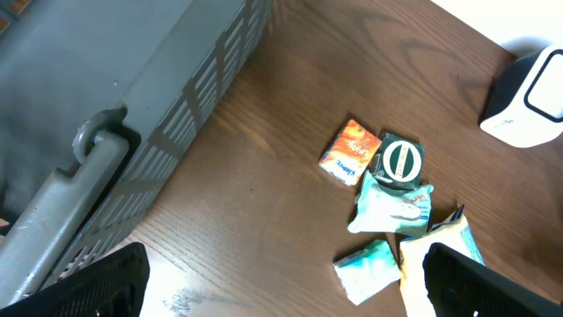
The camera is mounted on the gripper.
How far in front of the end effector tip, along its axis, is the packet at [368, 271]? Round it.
7 inches
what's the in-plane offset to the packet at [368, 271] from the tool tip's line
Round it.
right: 4 inches and down: 8 inches
